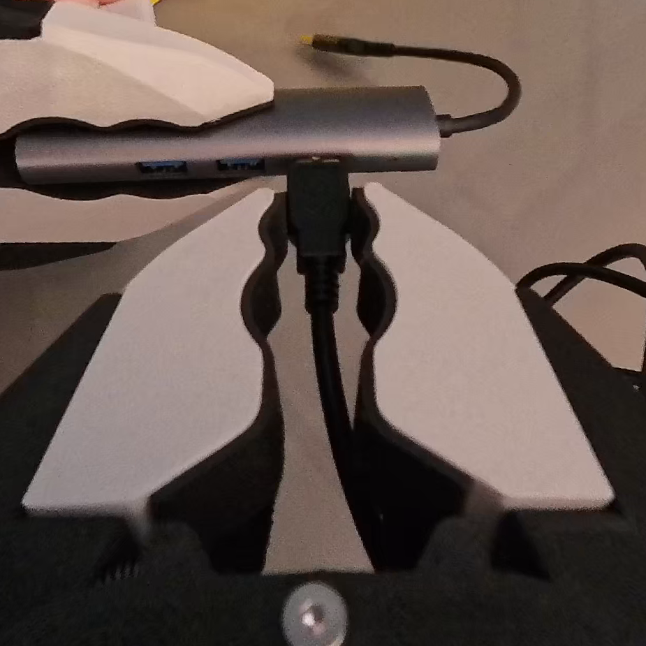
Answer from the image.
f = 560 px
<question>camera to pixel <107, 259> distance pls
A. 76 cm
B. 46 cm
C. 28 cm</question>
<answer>C. 28 cm</answer>
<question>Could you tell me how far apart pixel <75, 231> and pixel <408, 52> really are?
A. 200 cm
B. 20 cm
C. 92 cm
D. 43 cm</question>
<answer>B. 20 cm</answer>
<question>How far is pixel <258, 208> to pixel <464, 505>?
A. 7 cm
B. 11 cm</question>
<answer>A. 7 cm</answer>
